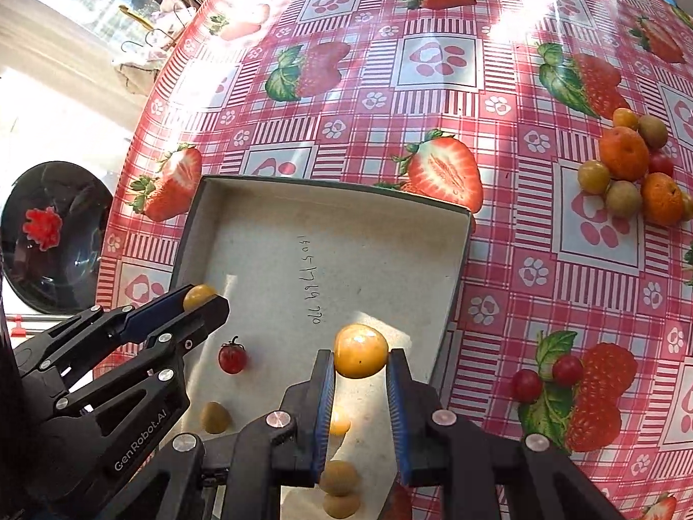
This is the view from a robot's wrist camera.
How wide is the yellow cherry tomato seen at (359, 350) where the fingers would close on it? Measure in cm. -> I'd estimate 2.1 cm.
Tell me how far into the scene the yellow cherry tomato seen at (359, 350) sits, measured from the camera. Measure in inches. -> 4.5 in or so.
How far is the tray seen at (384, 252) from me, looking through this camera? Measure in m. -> About 0.201 m.
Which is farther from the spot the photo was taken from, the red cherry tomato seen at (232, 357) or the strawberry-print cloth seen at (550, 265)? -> The red cherry tomato, it's more distant.
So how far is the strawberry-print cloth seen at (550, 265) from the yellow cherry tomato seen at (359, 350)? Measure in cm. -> It's about 13.9 cm.
